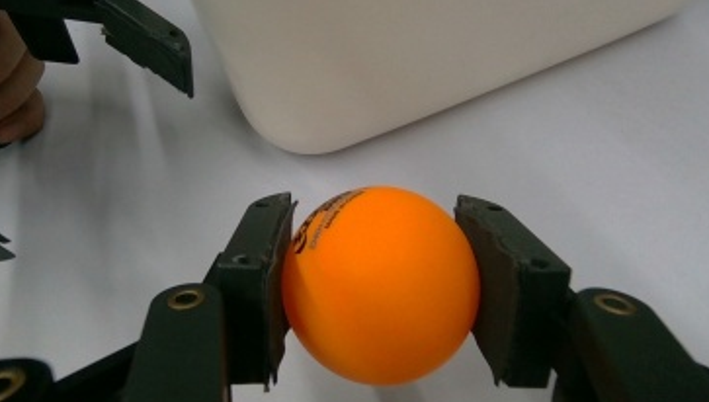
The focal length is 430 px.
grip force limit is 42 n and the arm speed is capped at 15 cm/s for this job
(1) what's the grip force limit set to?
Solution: 42 n
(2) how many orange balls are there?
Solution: there's just one orange ball.
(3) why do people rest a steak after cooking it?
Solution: resting helps the meat hold on to its juices when you cut it.
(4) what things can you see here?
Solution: an orange ball, dark gripper jaws, a pale rounded object, part of a hand
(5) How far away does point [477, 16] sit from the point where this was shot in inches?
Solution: 6.2 inches
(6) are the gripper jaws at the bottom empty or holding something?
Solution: they're closed around something, so they're not empty.
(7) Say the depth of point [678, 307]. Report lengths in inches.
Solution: 5.8 inches
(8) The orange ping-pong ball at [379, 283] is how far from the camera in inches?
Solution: 2.6 inches
